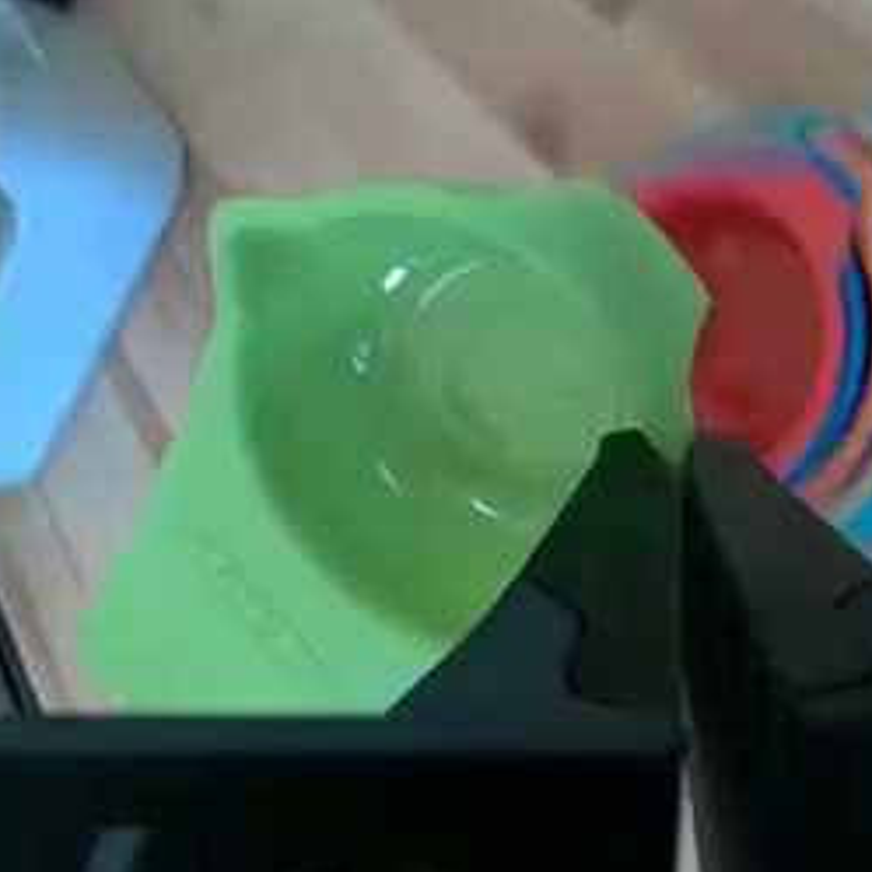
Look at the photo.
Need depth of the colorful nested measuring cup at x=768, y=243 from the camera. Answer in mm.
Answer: 202 millimetres
